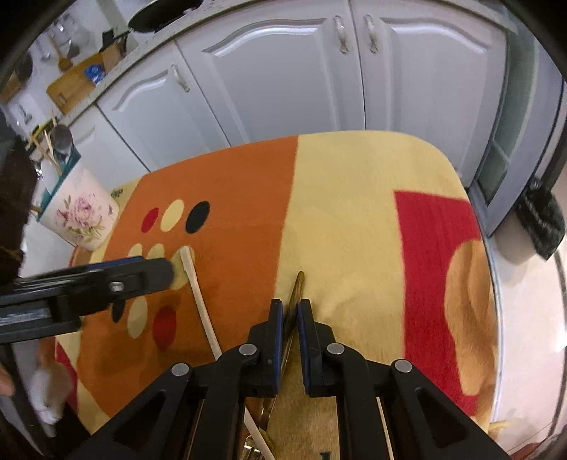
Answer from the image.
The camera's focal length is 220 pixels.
Can you tell how far the spot at (307, 134) is from the camera?
Answer: 21.1 centimeters
Hey, which is nearer the camera, the spot at (180, 351) or the spot at (263, 142)?
Answer: the spot at (180, 351)
Find which of the spot at (411, 150) and the spot at (314, 257) lies farther from the camera.
Answer: the spot at (411, 150)
Is the spot at (231, 270) in excess of 8 centimeters from the lens? Answer yes or no.
Answer: yes
I'm wondering how far the spot at (314, 257) is from the spot at (231, 270).
Answer: 6.1 centimeters
What's the distance between the spot at (411, 150) and the spot at (307, 134)?
Answer: 11.0 centimeters
